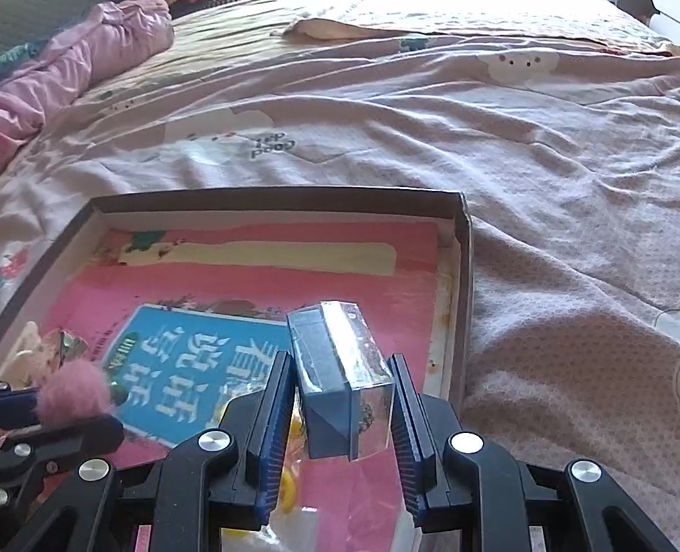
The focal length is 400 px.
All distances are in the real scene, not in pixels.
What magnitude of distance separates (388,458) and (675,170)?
31.9 centimetres

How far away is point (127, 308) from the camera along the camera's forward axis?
0.25 metres

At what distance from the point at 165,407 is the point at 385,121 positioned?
0.963 ft

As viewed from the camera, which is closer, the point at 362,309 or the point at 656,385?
the point at 656,385

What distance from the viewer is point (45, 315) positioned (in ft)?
0.84

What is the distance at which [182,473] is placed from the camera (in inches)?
2.69

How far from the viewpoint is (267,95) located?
0.45 metres

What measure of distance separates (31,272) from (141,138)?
0.26m

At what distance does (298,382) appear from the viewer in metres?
0.11

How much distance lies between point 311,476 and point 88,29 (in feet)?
3.81

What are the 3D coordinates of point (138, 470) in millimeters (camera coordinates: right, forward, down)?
(-44, 73, 43)

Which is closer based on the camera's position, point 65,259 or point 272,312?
point 272,312

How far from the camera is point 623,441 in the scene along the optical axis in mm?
134

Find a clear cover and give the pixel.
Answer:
(337, 380)

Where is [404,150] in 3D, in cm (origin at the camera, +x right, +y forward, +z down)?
(5.2, 31.2, -10.2)

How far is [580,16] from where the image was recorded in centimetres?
61.8

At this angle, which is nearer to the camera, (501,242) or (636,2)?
(501,242)

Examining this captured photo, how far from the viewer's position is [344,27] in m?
0.60

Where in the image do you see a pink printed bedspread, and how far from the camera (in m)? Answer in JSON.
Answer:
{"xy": [605, 204], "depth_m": 0.223}
